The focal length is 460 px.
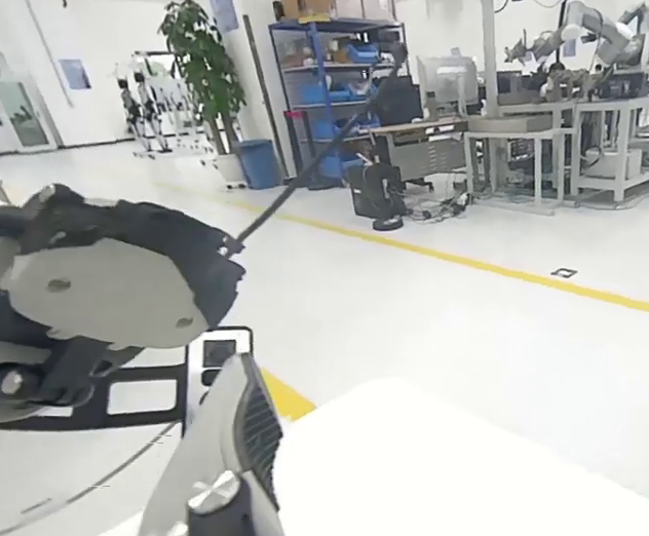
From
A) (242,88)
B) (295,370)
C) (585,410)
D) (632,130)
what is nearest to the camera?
(585,410)

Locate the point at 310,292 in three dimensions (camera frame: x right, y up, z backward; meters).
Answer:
(-0.045, -0.149, -2.795)

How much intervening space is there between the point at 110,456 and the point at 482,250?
7.217 ft

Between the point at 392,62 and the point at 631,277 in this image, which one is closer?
the point at 631,277

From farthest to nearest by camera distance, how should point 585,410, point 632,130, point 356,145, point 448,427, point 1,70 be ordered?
point 1,70, point 356,145, point 632,130, point 585,410, point 448,427

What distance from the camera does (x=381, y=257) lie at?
3118 mm

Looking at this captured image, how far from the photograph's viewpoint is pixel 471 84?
13.735 ft

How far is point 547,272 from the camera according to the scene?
2401 mm

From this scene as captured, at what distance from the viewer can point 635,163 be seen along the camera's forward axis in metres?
3.350

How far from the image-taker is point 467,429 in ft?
1.605

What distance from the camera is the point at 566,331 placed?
1824 mm

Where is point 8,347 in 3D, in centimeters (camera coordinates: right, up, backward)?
(-9.8, -2.9, -19.4)

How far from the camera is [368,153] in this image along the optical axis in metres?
4.232

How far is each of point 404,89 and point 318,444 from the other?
459.0 centimetres

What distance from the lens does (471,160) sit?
411.0cm

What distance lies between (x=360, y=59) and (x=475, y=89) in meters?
1.338

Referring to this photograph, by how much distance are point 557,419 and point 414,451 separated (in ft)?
3.687

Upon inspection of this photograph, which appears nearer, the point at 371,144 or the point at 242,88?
the point at 371,144

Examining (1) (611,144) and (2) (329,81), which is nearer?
(1) (611,144)

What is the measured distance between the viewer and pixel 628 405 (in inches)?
51.29

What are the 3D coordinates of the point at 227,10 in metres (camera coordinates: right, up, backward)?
(-0.762, 2.370, -5.162)

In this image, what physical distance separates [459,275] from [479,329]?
25.73 inches

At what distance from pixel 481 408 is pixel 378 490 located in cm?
119.3
